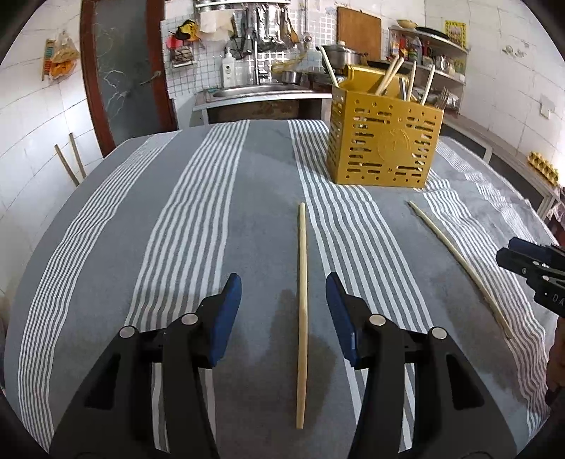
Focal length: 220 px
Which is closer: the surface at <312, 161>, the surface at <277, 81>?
the surface at <312, 161>
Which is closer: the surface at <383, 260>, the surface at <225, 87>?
the surface at <383, 260>
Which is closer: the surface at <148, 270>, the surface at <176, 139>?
the surface at <148, 270>
